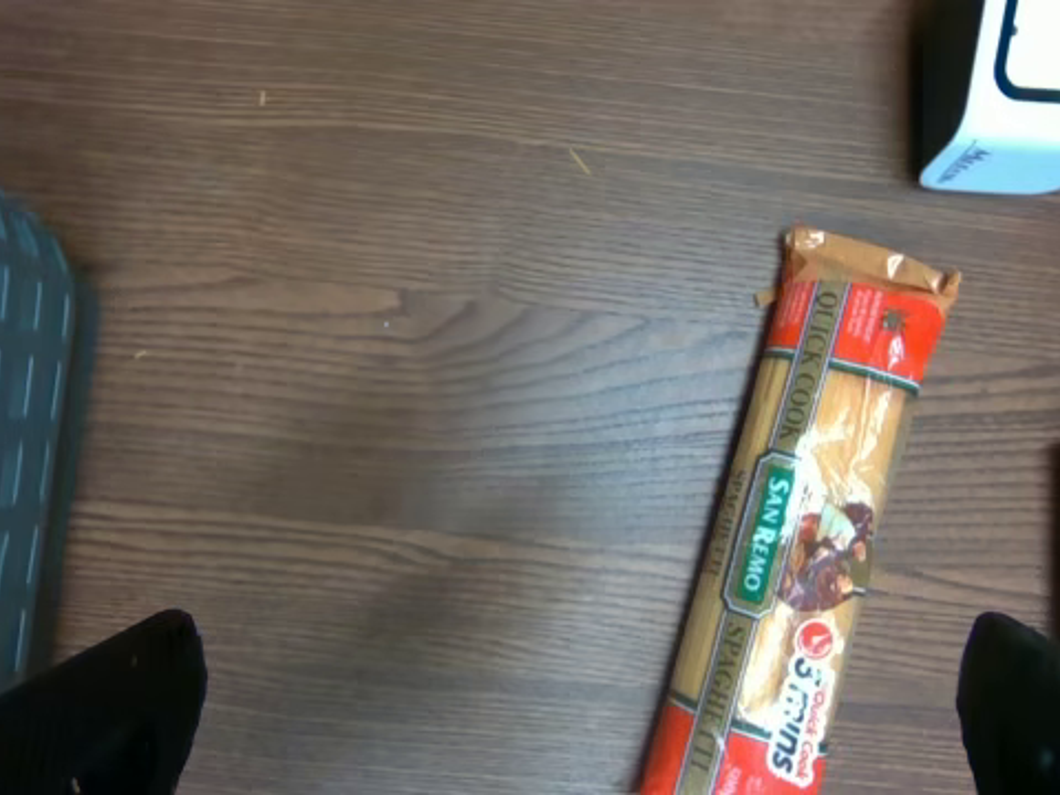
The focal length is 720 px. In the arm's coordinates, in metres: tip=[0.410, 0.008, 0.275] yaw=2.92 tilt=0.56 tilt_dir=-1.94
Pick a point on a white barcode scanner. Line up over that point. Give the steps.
White barcode scanner: at (1034, 65)
Going straight down, the gripper lands at: (523, 518)
Error right in the image ≈ 0.243 m
Error up in the image ≈ 0.222 m
Image right, in the arm's axes = (cos(yaw), sin(yaw)) = (cos(2.92), sin(2.92)) = (-0.976, 0.220)
Image up, in the arm's axes = (-sin(yaw), cos(yaw)) = (-0.220, -0.976)
Move = error right × image right + error up × image up = 0.243 × (-0.976, 0.220) + 0.222 × (-0.220, -0.976) = (-0.286, -0.163) m
Target = tip + move = (0.410, 0.008) + (-0.286, -0.163) = (0.124, -0.155) m
Length of the move = √((-0.286)² + (-0.163)²) = 0.329 m
Lined up already (within 0.02 m)? 0.329 ≥ 0.02, so no
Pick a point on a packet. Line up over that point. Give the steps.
Packet: at (866, 299)
Going straight down, the gripper lands at: (523, 518)
Error right in the image ≈ 0.169 m
Error up in the image ≈ 0.111 m
Image right, in the arm's axes = (cos(yaw), sin(yaw)) = (cos(2.92), sin(2.92)) = (-0.976, 0.220)
Image up, in the arm's axes = (-sin(yaw), cos(yaw)) = (-0.220, -0.976)
Move = error right × image right + error up × image up = 0.169 × (-0.976, 0.220) + 0.111 × (-0.220, -0.976) = (-0.189, -0.071) m
Target = tip + move = (0.410, 0.008) + (-0.189, -0.071) = (0.221, -0.063) m
Length of the move = √((-0.189)² + (-0.071)²) = 0.202 m
Lined up already (within 0.02 m)? 0.202 ≥ 0.02, so no
